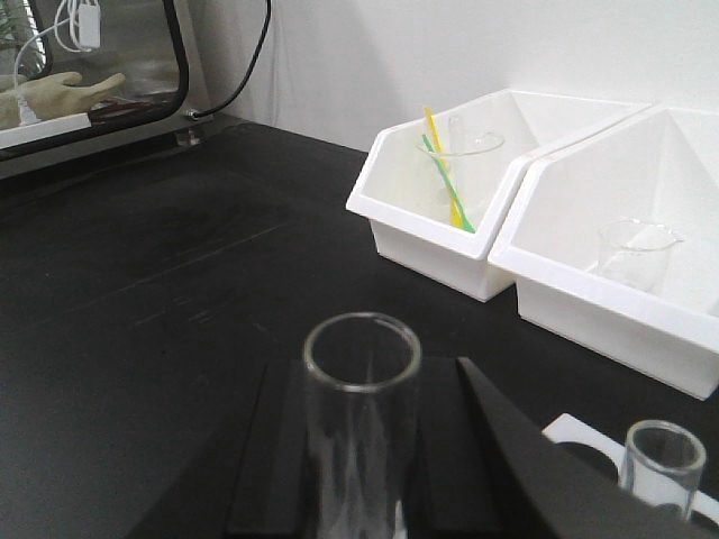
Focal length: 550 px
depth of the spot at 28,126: 0.85 metres
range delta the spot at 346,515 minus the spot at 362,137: -0.75 metres
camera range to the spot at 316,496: 0.08 metres
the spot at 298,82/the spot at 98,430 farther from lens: the spot at 298,82
